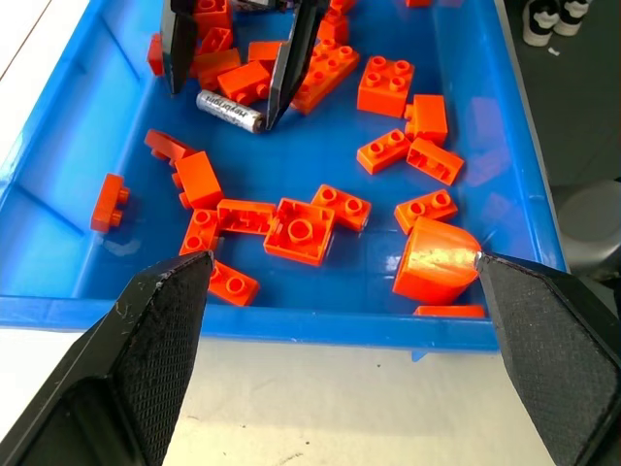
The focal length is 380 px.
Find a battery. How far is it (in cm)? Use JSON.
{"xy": [210, 102], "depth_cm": 23.3}
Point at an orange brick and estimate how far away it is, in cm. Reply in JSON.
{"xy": [386, 80], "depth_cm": 23.3}
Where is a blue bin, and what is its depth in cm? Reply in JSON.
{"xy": [63, 272], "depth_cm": 18.2}
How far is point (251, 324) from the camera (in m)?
0.132
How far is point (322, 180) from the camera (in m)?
0.219
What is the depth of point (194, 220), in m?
0.195
